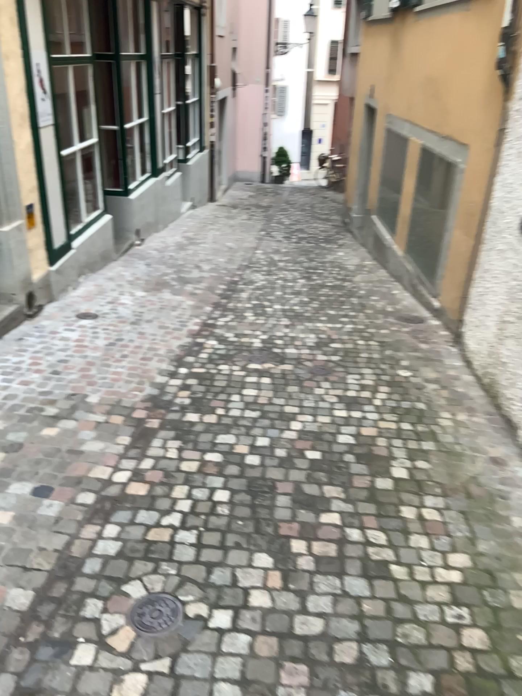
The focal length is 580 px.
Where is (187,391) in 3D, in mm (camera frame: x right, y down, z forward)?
(-448, 316, 3607)

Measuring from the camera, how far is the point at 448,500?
266 centimetres

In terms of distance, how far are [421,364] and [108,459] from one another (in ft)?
7.70

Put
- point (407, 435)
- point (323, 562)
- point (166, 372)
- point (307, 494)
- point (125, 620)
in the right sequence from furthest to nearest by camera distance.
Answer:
point (166, 372)
point (407, 435)
point (307, 494)
point (323, 562)
point (125, 620)

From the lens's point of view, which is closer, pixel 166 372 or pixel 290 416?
pixel 290 416

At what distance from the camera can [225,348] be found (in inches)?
170

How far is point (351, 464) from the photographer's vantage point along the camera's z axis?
292 cm

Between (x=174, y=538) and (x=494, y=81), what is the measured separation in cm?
357

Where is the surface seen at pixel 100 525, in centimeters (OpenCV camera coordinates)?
(-65, 76, 239)

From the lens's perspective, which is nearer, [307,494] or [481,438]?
[307,494]

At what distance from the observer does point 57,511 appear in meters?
2.44

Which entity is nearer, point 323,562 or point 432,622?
point 432,622

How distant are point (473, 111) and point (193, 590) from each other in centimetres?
375

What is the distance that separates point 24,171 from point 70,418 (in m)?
2.16

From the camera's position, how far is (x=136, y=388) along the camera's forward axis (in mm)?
3586

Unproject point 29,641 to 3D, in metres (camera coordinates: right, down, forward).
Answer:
(-0.73, 0.95, 1.85)

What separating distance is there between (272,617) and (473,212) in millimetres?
3154

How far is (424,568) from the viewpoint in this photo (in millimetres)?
2238

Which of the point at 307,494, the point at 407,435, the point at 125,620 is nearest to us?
the point at 125,620

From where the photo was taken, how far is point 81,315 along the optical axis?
4664mm

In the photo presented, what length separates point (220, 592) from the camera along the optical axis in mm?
2082

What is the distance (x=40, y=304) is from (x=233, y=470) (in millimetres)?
2593

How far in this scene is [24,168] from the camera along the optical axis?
433 centimetres
